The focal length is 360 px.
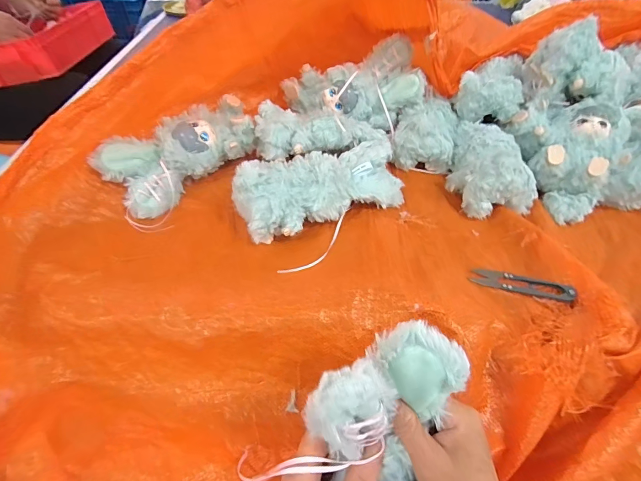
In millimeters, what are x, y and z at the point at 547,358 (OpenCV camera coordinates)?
(220, 114, 350)

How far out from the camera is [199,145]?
1.626 ft

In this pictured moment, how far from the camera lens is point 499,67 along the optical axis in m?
0.58

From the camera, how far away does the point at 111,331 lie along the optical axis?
0.36 meters

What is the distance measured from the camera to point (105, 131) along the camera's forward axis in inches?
17.66

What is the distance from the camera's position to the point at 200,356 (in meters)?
0.37

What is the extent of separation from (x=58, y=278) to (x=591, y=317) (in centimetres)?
54.6

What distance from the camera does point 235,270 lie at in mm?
407

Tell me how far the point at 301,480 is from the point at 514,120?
54.3cm

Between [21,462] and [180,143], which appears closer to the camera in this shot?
[21,462]

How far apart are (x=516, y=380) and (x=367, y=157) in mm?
312

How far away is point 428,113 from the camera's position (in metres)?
0.56

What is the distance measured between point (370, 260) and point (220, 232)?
0.19 meters

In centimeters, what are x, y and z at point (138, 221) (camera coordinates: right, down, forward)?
(-22.9, -2.4, 45.5)

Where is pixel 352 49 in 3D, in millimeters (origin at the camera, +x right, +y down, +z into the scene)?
(62, -375, 710)

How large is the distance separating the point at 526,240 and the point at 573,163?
145 millimetres

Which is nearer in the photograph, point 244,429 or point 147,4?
point 244,429

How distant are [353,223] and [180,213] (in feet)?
0.75

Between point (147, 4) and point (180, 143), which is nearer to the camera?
point (180, 143)

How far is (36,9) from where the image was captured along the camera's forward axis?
100.1cm

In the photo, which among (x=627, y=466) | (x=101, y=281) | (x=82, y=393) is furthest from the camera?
(x=627, y=466)

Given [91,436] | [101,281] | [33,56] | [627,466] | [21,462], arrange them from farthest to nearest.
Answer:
[33,56], [627,466], [101,281], [91,436], [21,462]

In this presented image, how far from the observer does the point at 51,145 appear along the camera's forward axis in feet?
1.34
